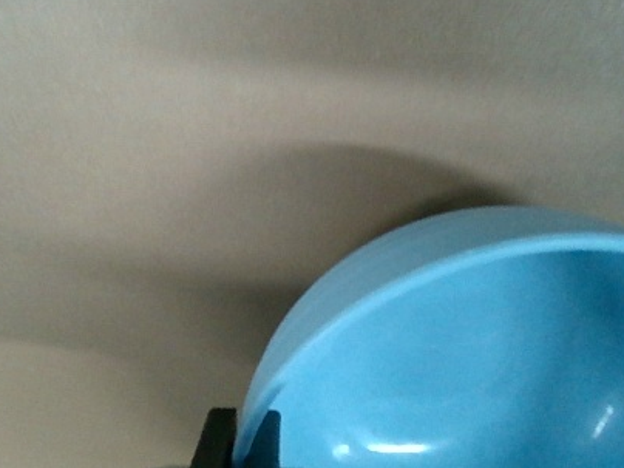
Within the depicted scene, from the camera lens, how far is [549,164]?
171mm

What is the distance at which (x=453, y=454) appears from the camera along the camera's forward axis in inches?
8.03

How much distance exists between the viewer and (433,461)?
204 millimetres

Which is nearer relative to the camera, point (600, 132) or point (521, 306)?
point (600, 132)

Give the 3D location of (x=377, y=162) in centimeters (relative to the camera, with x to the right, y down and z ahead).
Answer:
(1.8, -2.0, 17.1)

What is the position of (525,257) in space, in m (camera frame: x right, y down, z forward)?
(0.062, 0.007, 0.178)

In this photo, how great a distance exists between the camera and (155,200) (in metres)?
0.176

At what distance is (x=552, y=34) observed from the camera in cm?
15.6

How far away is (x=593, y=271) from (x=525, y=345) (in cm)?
3.4

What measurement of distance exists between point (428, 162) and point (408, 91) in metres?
0.021

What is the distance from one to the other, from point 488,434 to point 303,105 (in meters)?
0.126

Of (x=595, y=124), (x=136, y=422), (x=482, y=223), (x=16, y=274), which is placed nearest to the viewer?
(x=482, y=223)

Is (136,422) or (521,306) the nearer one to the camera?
(521,306)

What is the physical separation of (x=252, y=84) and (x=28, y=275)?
3.79 inches

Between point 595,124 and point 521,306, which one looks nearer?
point 595,124

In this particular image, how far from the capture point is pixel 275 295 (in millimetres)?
191

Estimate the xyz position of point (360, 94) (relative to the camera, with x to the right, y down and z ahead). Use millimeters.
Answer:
(13, -37, 162)

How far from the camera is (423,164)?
17.2cm

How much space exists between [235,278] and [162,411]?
63 millimetres

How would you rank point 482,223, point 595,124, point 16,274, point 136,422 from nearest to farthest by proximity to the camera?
point 482,223 < point 595,124 < point 16,274 < point 136,422

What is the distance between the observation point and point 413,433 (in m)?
0.205

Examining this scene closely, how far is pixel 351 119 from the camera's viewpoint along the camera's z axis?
0.165 metres

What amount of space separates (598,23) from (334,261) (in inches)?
3.74
